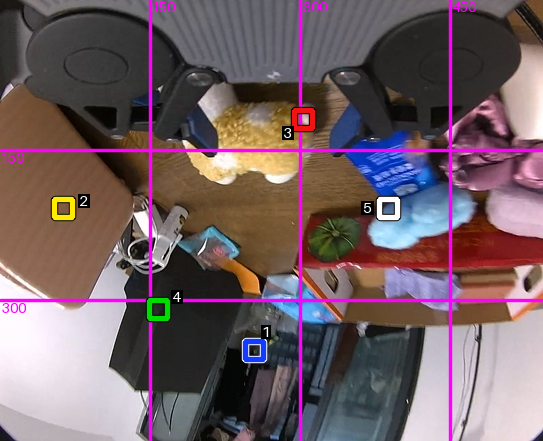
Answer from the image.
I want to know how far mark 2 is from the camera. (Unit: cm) 26.1
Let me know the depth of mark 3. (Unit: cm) 16.3
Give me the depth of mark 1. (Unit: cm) 335.5
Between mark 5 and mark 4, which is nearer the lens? mark 5
